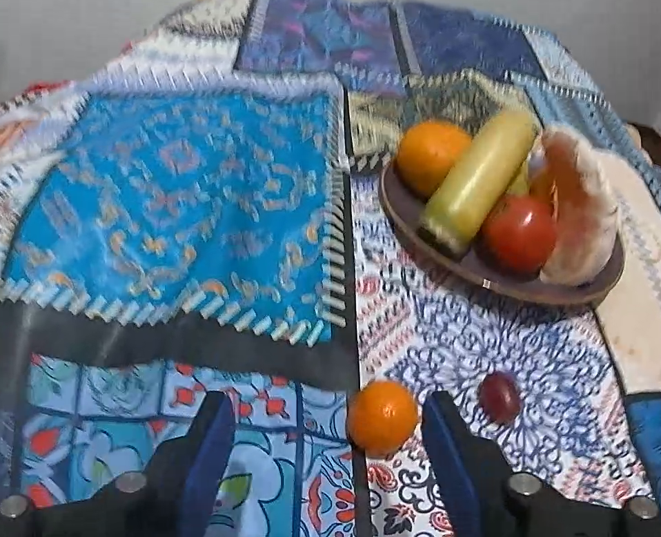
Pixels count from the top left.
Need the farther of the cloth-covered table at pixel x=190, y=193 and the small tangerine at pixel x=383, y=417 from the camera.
The cloth-covered table.

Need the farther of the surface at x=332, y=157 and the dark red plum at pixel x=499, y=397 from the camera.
The surface at x=332, y=157.

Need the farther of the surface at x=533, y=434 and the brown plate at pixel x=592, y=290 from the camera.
The brown plate at pixel x=592, y=290.

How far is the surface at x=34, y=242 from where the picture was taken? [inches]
About 8.4 in.

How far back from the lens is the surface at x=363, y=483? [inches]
About 6.9 in.

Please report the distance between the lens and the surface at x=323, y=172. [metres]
About 0.313 m.

